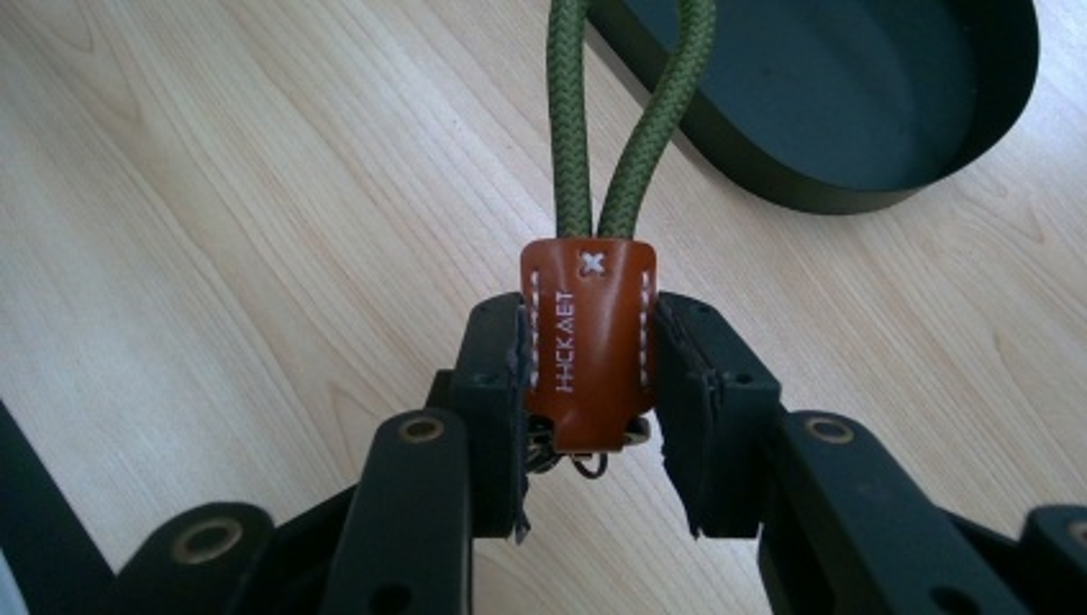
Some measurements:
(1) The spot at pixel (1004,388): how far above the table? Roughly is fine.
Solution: 0 inches.
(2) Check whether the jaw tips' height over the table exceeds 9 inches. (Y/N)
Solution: N.
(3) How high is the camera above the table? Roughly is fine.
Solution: 9 inches.
